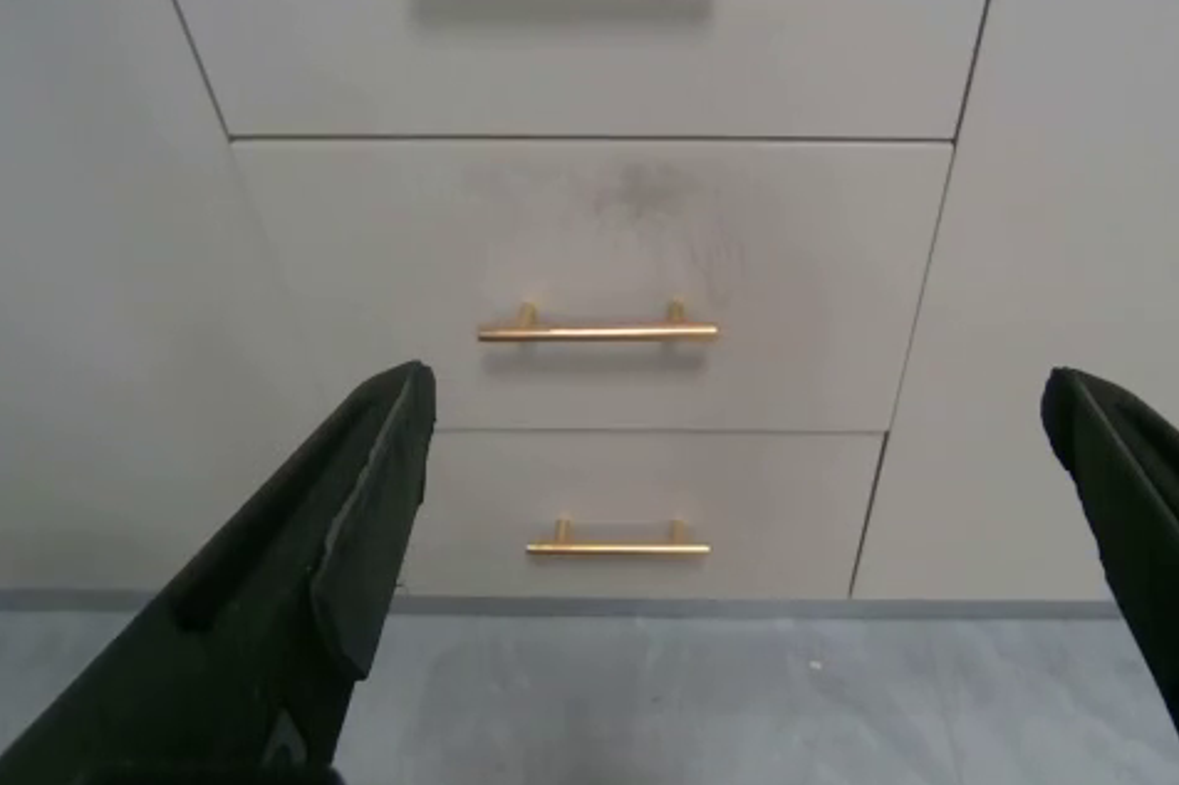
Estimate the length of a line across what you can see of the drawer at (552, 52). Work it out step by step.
Real size ≈ 38.3 cm
Endpoints: (199, 52), (972, 52)
Size in the image = 972 − 199 = 773 px
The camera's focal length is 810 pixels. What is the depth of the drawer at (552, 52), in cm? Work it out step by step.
Depth = focal length × real size / size in the image = 810 × 38.3 / 773 = 40.1 cm
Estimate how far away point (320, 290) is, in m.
0.504
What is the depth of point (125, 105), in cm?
42.0
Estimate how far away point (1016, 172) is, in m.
0.445
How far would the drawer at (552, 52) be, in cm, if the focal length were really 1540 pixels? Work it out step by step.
Depth = focal length × real size / size in the image = 1540 × 38.3 / 773 = 76.3 cm
